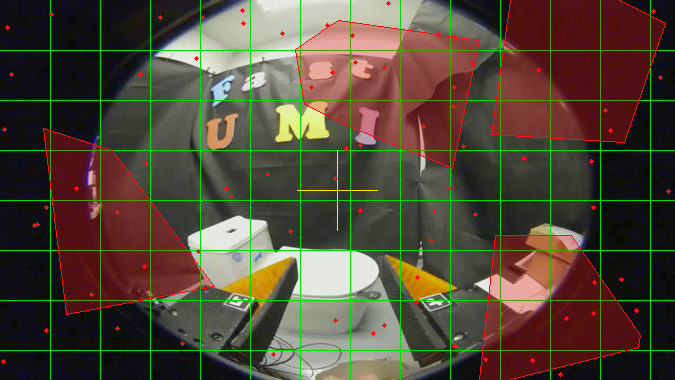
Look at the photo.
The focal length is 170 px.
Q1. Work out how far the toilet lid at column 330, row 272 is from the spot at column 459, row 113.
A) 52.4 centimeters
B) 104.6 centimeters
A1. B) 104.6 centimeters

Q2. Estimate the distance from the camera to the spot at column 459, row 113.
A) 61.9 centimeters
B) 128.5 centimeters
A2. A) 61.9 centimeters

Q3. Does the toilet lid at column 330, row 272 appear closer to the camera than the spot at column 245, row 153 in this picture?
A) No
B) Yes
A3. B) Yes

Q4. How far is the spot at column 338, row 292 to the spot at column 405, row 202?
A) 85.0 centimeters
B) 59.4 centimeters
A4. A) 85.0 centimeters

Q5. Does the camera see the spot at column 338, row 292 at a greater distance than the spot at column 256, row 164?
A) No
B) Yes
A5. A) No

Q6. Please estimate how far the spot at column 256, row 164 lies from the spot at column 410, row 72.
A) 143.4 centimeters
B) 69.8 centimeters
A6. A) 143.4 centimeters

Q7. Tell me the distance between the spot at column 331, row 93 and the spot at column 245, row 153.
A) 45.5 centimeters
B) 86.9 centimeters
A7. B) 86.9 centimeters

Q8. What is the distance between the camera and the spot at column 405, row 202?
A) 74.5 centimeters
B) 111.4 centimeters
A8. B) 111.4 centimeters

